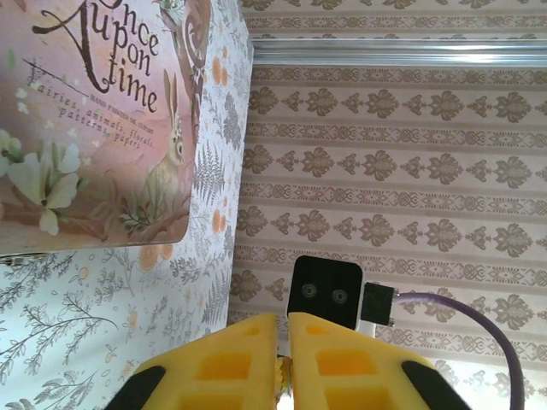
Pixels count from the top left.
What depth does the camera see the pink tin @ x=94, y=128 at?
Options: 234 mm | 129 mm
129 mm
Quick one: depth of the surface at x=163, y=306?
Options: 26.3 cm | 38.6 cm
38.6 cm
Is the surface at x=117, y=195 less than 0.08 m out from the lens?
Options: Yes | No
No
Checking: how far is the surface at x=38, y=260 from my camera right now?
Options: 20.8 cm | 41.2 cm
20.8 cm
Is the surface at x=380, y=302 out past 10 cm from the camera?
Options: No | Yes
Yes
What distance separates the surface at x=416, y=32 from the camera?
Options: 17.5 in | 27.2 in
27.2 in
